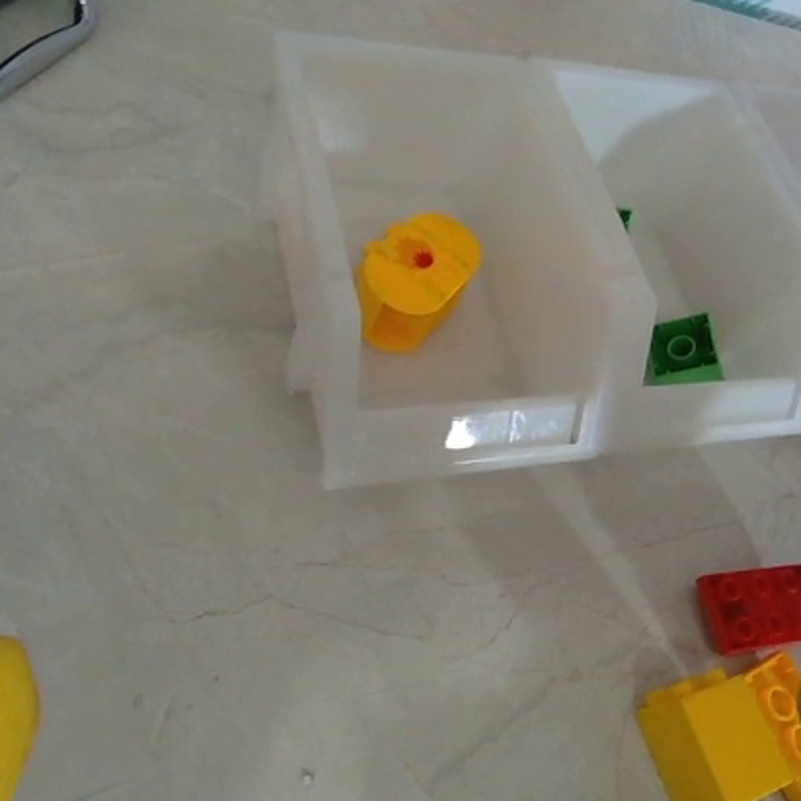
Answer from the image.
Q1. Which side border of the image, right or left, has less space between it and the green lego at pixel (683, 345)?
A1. Right.

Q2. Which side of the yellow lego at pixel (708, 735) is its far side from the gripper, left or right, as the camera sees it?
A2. Right.

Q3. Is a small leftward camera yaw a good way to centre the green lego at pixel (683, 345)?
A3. No.

